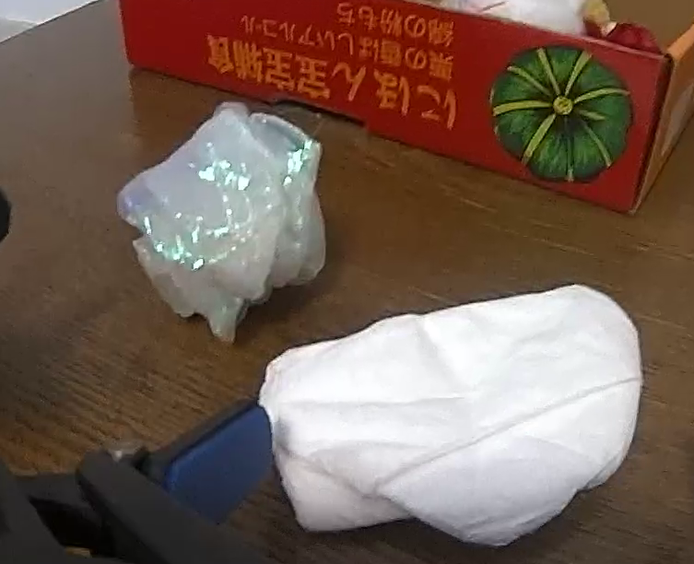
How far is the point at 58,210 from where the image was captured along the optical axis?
0.28 metres

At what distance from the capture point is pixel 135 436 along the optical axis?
0.612 ft

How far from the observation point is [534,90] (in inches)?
9.97

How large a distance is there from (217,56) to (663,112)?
0.766ft

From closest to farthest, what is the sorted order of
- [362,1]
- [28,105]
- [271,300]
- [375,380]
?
[375,380]
[271,300]
[362,1]
[28,105]

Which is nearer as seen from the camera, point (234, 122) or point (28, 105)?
point (234, 122)

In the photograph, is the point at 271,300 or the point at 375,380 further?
the point at 271,300

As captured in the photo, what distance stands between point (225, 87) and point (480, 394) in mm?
254

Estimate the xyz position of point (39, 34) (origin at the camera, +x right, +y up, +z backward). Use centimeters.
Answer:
(-26.1, 19.3, -49.6)

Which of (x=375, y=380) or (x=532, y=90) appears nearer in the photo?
(x=375, y=380)

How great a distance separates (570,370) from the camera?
7.01 inches

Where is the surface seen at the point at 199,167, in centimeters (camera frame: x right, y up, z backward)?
(-4.4, 3.3, -19.6)

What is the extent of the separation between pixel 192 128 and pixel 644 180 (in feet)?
0.71

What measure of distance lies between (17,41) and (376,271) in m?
0.42

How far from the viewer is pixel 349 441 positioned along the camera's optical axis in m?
0.17

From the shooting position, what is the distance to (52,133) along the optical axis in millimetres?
345

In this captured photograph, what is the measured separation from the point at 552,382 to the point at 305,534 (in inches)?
2.98

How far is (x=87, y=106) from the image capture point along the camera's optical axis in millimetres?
370

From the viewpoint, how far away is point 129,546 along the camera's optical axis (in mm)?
78

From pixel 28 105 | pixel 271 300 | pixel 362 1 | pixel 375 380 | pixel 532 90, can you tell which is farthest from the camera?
pixel 28 105

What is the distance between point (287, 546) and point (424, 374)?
60mm

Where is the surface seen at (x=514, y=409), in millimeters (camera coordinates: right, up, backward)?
(42, -33, -170)

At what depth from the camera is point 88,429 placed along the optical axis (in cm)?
18.9
